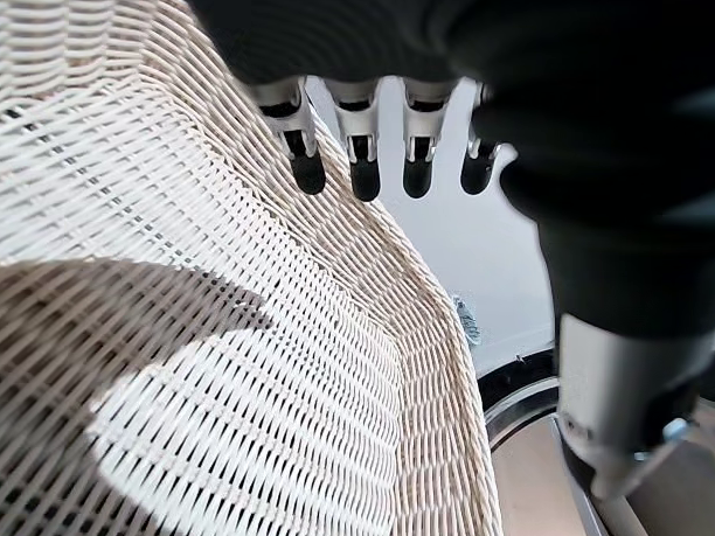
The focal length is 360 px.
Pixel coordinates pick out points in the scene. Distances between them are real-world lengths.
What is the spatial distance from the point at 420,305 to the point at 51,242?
236 millimetres

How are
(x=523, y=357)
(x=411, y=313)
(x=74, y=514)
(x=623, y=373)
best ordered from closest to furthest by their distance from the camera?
(x=623, y=373) < (x=74, y=514) < (x=411, y=313) < (x=523, y=357)

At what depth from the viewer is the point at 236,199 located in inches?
9.10

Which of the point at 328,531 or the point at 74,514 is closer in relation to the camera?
the point at 74,514

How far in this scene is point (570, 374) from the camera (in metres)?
0.069

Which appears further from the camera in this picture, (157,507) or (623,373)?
(157,507)

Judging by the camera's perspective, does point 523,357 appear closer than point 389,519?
No

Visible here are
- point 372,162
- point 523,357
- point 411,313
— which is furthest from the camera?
point 523,357

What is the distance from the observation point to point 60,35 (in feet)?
0.491

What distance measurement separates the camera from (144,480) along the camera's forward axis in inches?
4.92

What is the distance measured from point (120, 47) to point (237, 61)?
148mm

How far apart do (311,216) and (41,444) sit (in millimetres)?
186

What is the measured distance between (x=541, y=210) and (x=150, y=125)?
20.5 centimetres

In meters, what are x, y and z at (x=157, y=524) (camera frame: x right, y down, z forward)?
(-0.068, 0.087, 0.121)

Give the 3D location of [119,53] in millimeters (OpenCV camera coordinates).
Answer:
(-113, -102, 185)

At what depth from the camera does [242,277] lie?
8.33 inches

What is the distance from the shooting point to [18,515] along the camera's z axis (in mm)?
97

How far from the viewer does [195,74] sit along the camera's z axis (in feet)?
0.703

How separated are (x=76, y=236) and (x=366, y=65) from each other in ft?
0.438

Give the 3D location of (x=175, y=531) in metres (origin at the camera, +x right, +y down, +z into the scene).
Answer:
(-0.063, 0.093, 0.125)

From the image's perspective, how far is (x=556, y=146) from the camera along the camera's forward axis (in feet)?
0.169

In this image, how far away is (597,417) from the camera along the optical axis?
6.8 cm
